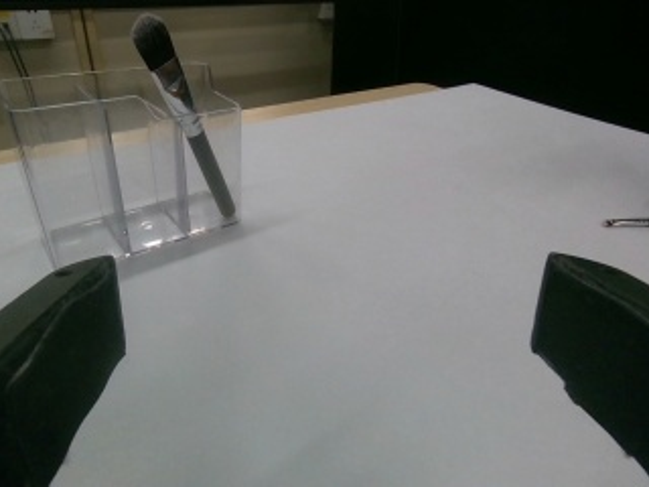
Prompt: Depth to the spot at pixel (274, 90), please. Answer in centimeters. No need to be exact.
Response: 184 cm

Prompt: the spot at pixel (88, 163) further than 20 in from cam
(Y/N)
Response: N

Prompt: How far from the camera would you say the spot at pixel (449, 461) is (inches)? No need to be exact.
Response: 7 in

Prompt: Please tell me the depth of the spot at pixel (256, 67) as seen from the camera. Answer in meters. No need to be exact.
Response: 1.72 m

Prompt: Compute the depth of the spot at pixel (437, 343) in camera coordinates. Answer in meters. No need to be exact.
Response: 0.24 m

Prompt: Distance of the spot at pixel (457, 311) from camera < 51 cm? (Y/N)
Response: Y

